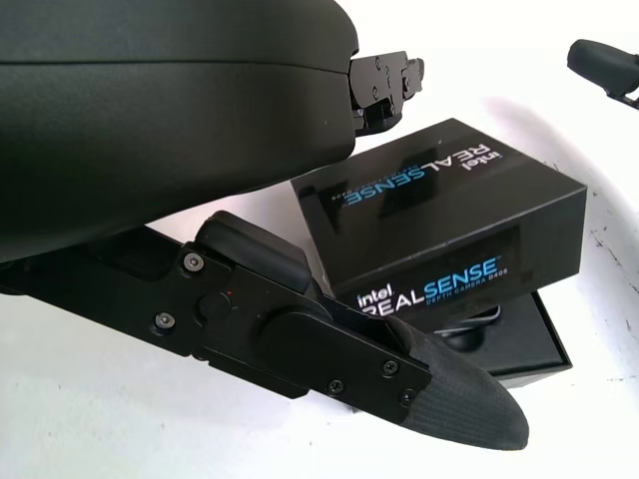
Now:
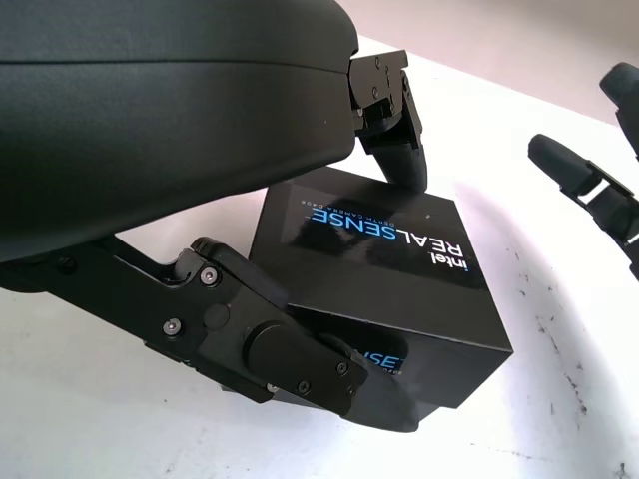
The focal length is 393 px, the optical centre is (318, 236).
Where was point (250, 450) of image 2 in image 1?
[398, 461]
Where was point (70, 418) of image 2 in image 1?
out of view
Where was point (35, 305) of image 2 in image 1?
[160, 393]
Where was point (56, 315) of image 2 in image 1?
[182, 396]
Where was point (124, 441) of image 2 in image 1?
out of view
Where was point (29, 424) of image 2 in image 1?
out of view
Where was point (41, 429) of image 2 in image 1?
out of view
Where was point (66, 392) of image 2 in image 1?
[227, 464]
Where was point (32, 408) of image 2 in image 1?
out of view
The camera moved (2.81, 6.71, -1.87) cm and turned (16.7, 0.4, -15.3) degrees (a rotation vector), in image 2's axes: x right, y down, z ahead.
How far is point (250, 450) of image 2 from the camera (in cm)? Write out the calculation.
Match in image 1: (398, 461)
Lens distortion: small
Without the rotation = (398, 461) rotated by (-16.7, -0.4, 15.3) degrees = (319, 667)
Shift in y = 667 - 450 = 217 px
Pixels from centre = 667 - 236 = 431 px
Depth = (focal length * move down - pixels from centre * move ahead) / shift = (393 * 6.71 - 431 * (-1.87)) / 217 = (2637.03 - (-805.97)) / 217 = 3443 / 217 = 15.9 cm
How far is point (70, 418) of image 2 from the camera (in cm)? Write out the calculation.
Match in image 1: out of view, so can't triangulate
Depth: about 14.9 cm
